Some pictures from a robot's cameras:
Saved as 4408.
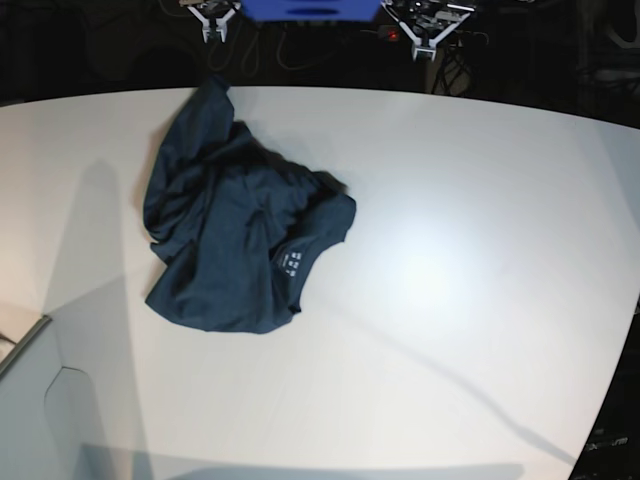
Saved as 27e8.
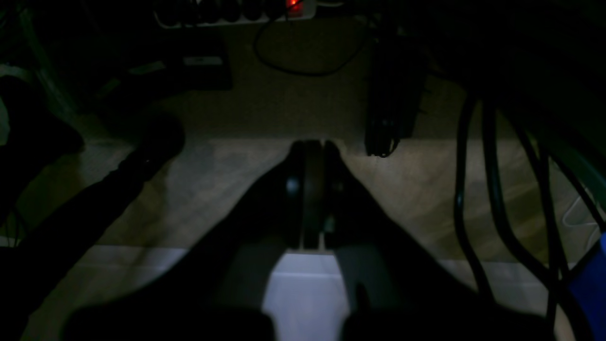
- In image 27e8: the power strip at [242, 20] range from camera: 48 cm.
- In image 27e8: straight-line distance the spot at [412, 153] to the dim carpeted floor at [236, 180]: 61 cm.
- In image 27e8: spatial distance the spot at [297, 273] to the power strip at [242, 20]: 107 cm.
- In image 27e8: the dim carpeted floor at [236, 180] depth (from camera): 95 cm.
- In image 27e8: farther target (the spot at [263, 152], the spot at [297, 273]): The spot at [297, 273].
